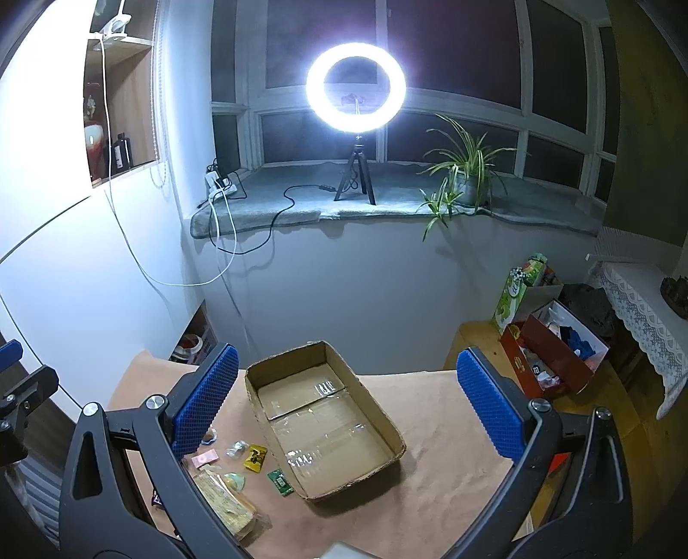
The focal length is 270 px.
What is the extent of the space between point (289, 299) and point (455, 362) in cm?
68.7

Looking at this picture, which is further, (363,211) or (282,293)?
(282,293)

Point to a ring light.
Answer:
(356,82)

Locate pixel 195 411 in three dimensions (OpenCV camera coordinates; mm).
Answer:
(-51, 47, 70)

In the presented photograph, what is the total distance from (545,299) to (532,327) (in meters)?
0.157

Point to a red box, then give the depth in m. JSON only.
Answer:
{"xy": [555, 357], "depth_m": 0.595}

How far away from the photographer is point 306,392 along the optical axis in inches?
17.47

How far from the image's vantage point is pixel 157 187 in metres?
0.583

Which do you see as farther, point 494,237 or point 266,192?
point 266,192

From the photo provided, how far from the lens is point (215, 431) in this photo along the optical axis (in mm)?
363

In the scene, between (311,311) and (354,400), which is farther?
(311,311)

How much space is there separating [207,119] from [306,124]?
610 mm

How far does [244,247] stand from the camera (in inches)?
30.49

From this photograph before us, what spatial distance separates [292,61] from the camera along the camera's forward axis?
104.2cm

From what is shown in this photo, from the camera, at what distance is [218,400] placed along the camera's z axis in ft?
0.289

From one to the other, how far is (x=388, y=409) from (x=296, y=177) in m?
0.957

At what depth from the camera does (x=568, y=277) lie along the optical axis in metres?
0.822

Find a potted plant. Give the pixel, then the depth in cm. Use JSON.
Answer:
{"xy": [465, 172], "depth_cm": 64.0}

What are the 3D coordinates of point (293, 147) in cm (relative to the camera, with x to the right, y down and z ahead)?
(-28.2, -68.3, 132.7)

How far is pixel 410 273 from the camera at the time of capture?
822 mm
